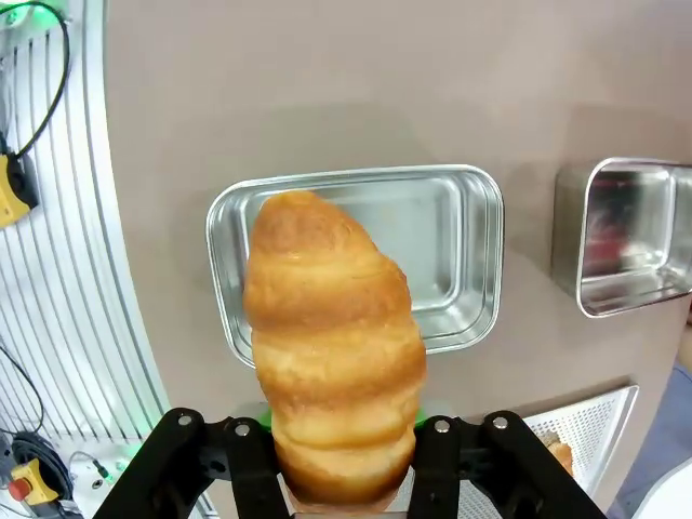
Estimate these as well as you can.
Depth-wise, of the bread located at (330, 346) and pixel (218, 417), the nearer is the bread located at (330, 346).
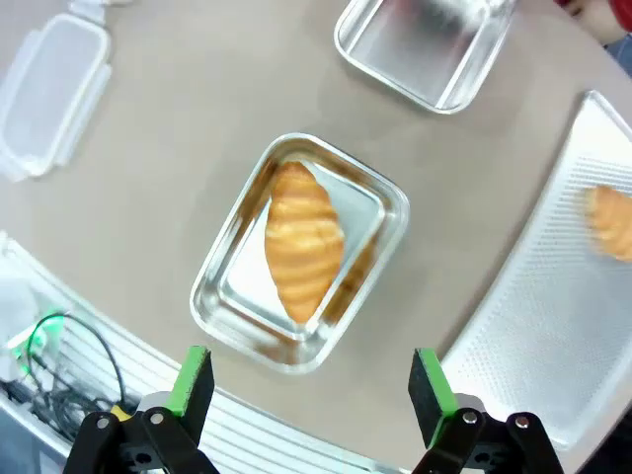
Depth-wise, of the croissant located at (302, 241) and the steel airtight container located at (226, 297), the nearer is the croissant.
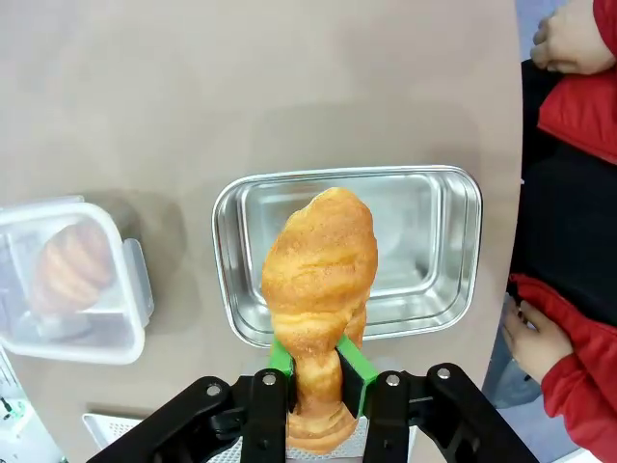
Depth-wise, of the tin located at (463, 251) and the bread located at (318, 261), the nearer is the bread.
